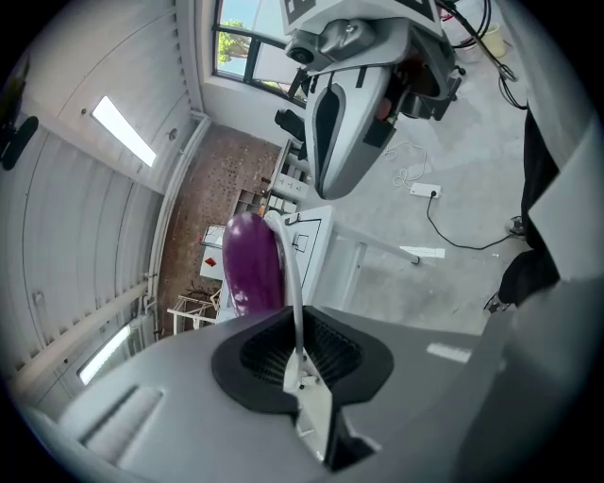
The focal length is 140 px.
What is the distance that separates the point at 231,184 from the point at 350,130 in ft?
10.669

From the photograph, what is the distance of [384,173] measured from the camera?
1.211 meters

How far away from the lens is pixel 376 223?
118.1 cm

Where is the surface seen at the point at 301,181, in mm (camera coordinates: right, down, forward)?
(13, -1359, 3161)

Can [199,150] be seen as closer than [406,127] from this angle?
No

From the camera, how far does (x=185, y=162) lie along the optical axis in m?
2.143

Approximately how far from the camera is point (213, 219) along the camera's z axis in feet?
8.534

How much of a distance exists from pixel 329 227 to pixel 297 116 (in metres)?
2.728

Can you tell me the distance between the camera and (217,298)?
7.527 feet

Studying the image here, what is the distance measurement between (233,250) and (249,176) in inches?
129.08

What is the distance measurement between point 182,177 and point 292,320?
11.245 ft

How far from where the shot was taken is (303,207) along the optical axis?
108.56 inches

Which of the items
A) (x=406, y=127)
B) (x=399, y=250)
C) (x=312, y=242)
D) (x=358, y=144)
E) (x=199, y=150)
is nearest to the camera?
(x=358, y=144)

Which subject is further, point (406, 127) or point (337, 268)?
point (406, 127)

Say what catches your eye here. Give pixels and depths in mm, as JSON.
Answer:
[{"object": "eggplant", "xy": [250, 263], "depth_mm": 119}]

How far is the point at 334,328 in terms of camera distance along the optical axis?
2.86 inches

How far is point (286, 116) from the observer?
2084mm

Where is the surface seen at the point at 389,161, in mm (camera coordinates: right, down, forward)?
(878, -781, 1180)
